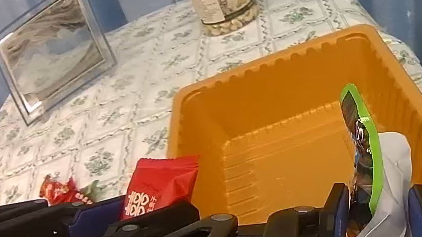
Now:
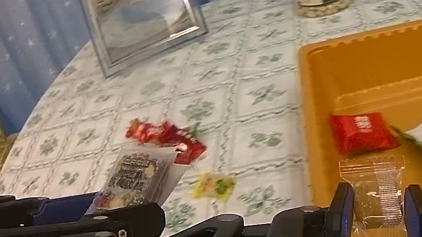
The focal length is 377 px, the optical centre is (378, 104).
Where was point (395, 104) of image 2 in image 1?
[286, 149]
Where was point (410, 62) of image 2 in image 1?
[303, 93]
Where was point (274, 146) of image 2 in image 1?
hidden
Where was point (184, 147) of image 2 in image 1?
hidden
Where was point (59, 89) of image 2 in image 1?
out of view
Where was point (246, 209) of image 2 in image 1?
out of view
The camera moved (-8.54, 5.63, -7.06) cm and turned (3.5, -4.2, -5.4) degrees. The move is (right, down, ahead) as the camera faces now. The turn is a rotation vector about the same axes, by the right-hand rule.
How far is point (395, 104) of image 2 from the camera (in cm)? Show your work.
Match in image 1: (286, 149)
Lens distortion: small
Without the rotation = (286, 149) rotated by (-3.5, 4.2, 5.4) degrees = (309, 164)
Parallax in x = 309 - 395 = -86 px
Pixels from centre = 309 - 378 = -69 px
Depth = (focal length * move right - pixels from centre * move ahead) / parallax = (377 * (-8.54) - (-69) * (-7.06)) / (-86) = (-3219.58 - 487.14) / (-86) = -3706.72 / (-86) = 43.1 cm
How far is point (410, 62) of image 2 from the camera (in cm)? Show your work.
Match in image 1: (303, 93)
Lens distortion: small
Without the rotation = (303, 93) rotated by (-3.5, 4.2, 5.4) degrees = (332, 110)
Parallax in x = 332 - 410 = -78 px
Pixels from centre = 332 - 378 = -46 px
Depth = (focal length * move right - pixels from centre * move ahead) / parallax = (377 * (-8.54) - (-46) * (-7.06)) / (-78) = (-3219.58 - 324.76) / (-78) = -3544.34 / (-78) = 45.4 cm
